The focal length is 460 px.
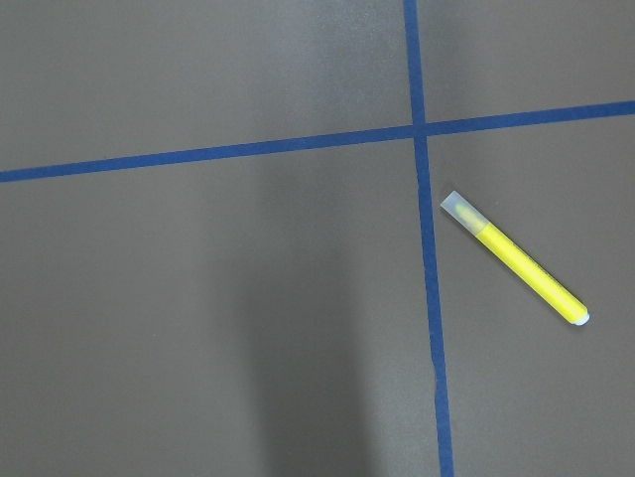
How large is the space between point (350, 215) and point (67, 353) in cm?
27.4

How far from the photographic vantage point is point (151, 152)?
0.392 meters

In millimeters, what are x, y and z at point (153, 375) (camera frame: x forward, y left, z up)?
(387, 139, -117)

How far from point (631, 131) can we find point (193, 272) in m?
0.357

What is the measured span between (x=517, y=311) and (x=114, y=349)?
1.087 feet

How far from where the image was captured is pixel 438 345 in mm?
355

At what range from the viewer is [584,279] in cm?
34.1

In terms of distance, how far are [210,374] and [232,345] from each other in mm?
31

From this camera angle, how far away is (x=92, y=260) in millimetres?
398

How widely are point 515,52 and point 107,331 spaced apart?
0.403 meters

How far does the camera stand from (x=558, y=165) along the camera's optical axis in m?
0.346

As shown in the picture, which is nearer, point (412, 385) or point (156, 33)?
point (412, 385)

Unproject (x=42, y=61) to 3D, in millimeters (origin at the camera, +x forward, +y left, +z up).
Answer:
(409, 247, 158)

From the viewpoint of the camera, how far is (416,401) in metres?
0.356

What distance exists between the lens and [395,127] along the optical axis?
1.192 ft

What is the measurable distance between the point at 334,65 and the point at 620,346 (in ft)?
1.003

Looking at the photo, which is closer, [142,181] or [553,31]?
[553,31]

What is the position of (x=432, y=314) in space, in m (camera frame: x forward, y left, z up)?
(0.356, -0.089, -0.060)

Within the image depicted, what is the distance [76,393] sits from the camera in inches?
15.61

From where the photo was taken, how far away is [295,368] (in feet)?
1.214

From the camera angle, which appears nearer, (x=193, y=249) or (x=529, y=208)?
(x=529, y=208)
